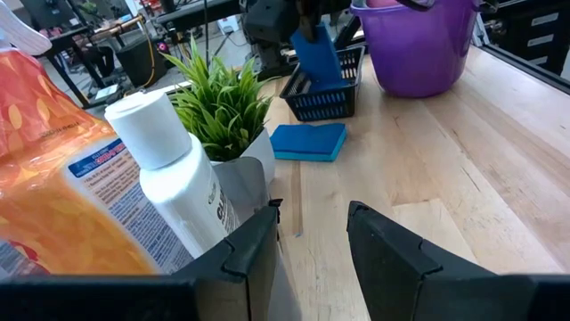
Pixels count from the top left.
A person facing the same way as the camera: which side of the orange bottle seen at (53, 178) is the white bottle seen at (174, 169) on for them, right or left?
Right.
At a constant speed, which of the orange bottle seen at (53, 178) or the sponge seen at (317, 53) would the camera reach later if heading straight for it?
The sponge.
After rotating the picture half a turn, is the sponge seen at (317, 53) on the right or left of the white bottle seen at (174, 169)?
Left.
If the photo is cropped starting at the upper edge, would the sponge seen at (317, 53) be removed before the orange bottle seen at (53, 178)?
Yes.
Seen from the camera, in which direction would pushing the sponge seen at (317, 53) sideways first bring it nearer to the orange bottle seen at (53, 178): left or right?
Left.
